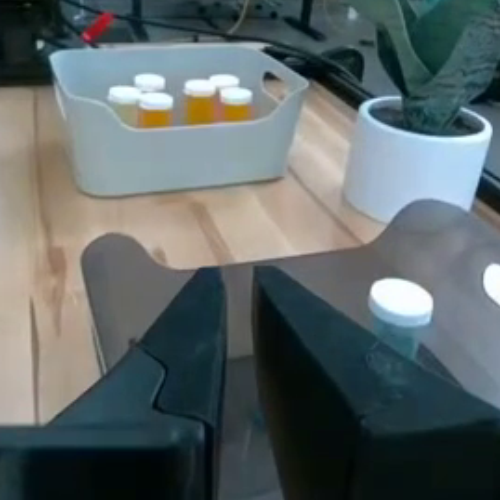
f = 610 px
1. Swiping on a touchscreen showing this image from the white cap at pixel [400, 300] straight over to the white-capped amber medicine bottle at pixel [155, 105], would the swipe go right or left?
Left.
2. After applying np.flipud to the image, which would appear higher, the white cap at pixel [400, 300] or the white-capped amber medicine bottle at pixel [155, 105]?
The white cap.
3. If the white-capped amber medicine bottle at pixel [155, 105] were in the middle of the frame, which direction, right or left, would the camera turn to put the white cap at pixel [400, 300] there instead?
Right.
4. Counting pixel rows from the top of the image, which of the white-capped amber medicine bottle at pixel [155, 105] or the white cap at pixel [400, 300] has the higher row index?
The white cap.
5. Of left or right, which half of the picture contains the plant pot at pixel [407, 168]?
Right.
6. Moving sideways at a steady speed, the plant pot at pixel [407, 168] would exit the picture quickest by heading which way, right or left?
Right.
